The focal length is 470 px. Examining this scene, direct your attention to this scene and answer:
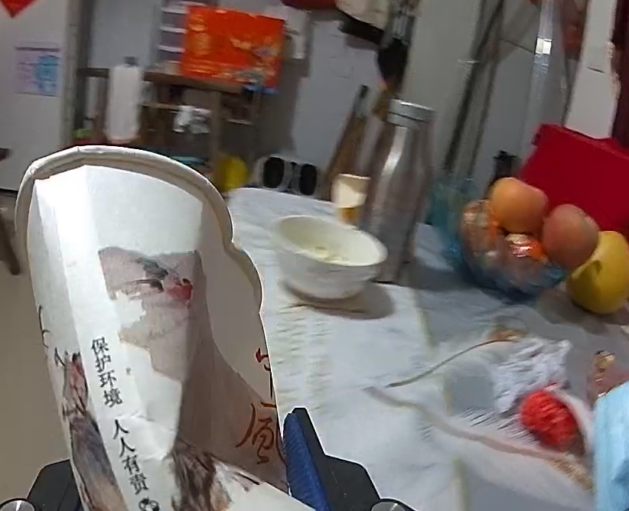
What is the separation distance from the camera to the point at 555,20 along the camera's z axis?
1392 mm

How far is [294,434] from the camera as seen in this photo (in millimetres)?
108

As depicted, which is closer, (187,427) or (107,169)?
(187,427)

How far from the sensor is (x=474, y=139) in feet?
7.60

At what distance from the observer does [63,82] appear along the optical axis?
6.217 ft

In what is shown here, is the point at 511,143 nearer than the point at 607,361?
No

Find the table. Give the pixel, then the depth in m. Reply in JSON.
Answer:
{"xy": [356, 350], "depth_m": 0.408}

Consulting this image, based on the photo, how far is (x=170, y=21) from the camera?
76.98 inches

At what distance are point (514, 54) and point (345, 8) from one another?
3.061 feet

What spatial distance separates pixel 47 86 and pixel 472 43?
206.5cm

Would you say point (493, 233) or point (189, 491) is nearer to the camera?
point (189, 491)

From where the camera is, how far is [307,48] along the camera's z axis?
87.13 inches

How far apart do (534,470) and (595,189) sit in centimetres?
96.3

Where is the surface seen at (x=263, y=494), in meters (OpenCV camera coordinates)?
(-0.007, 0.041, 0.073)

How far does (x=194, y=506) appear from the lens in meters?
0.06

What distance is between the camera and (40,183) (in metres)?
0.09

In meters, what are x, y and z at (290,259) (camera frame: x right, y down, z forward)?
(-0.022, 0.004, 0.436)

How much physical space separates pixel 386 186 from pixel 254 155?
1.85 meters
